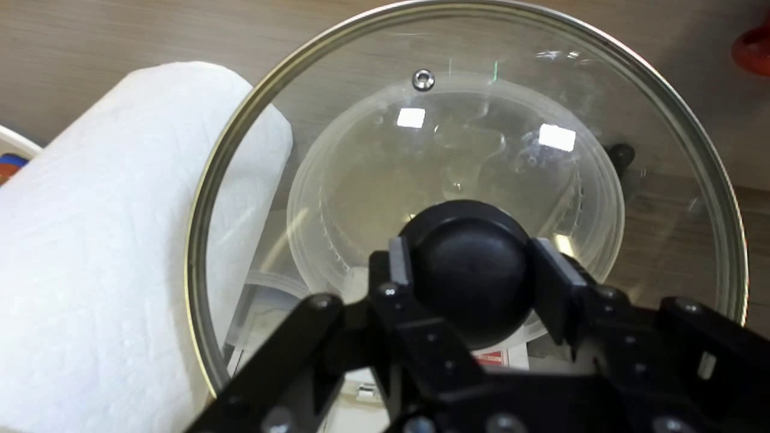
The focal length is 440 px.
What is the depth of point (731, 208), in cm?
20.2
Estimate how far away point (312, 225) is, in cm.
24.9
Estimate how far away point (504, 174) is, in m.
0.229
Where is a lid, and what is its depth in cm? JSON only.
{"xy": [554, 122], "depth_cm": 22.2}
